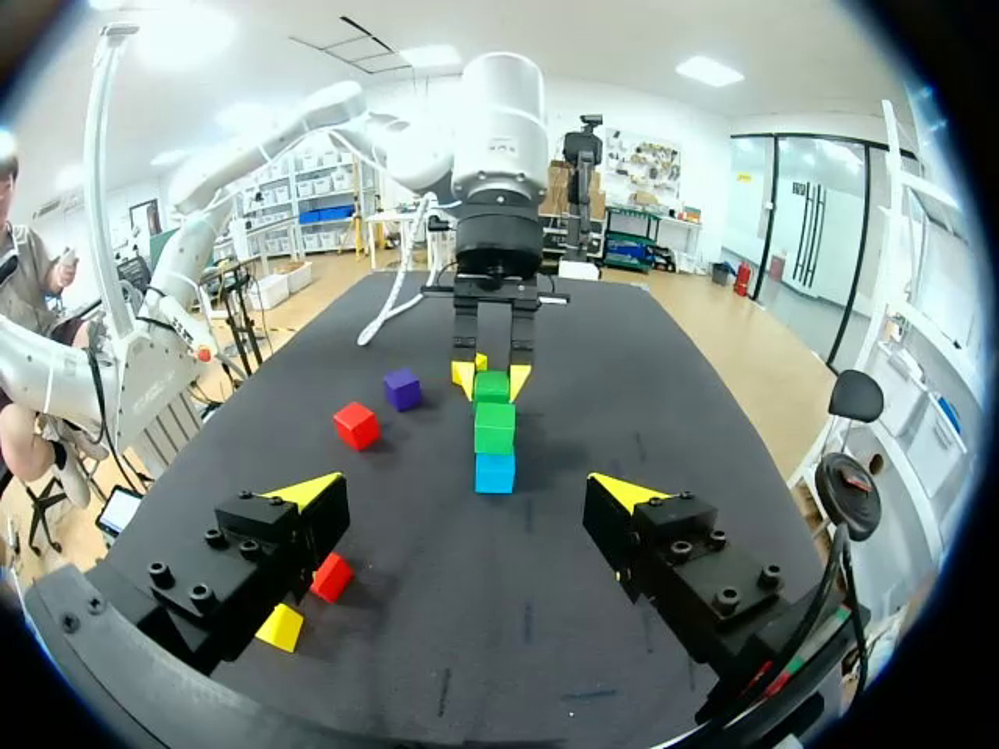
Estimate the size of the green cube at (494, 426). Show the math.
True span: about 3.9 cm
Edges: (494, 403), (494, 453)
Apparent span = 453 - 403 = 50 px
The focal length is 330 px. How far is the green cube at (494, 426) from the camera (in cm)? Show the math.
Distance from the camera = focal length * true span / apparent span = 330 * 3.9 / 50 = 25.7 cm
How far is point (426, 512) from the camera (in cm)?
23.9
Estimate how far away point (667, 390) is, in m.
0.373
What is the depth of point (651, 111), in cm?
299.0
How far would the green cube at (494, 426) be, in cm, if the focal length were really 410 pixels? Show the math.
Distance from the camera = focal length * true span / apparent span = 410 * 3.9 / 50 = 32.0 cm
